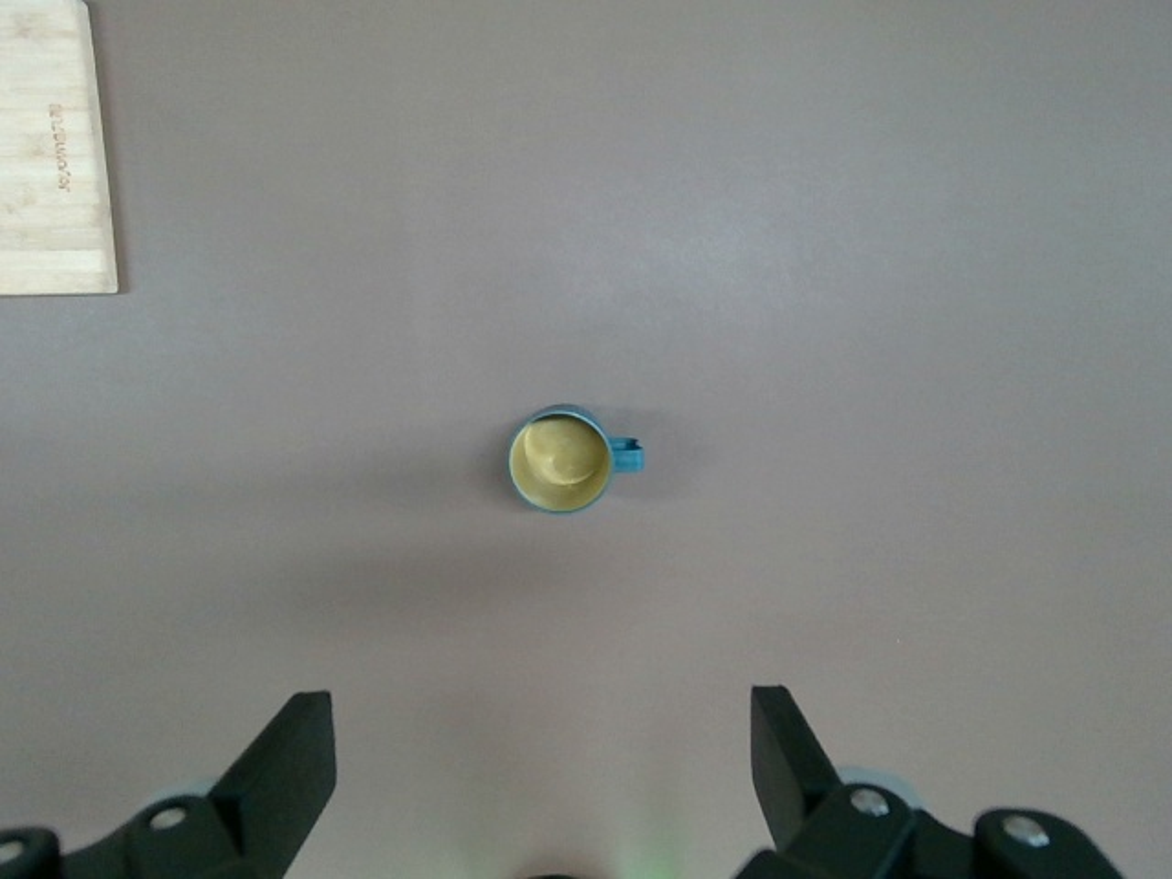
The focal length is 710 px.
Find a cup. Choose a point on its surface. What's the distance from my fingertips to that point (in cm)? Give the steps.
Where the fingertips would meet: pixel (543, 700), depth ~ 16.4 cm
Cup: pixel (563, 458), depth ~ 63.6 cm
Ahead = object depth - fingertip depth = 63.6 - 16.4 = 47.2 cm
Right of the fingertips ~ -1.4 cm
Down from the fingertips ~ -4.5 cm
Straight-line distance = sqrt(ahead**2 + right**2 + down**2) = sqrt(47.2**2 + (-1.4)**2 + (-4.5)**2) = 47.4 cm
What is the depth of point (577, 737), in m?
0.676
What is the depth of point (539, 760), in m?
0.680
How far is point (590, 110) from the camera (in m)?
0.596
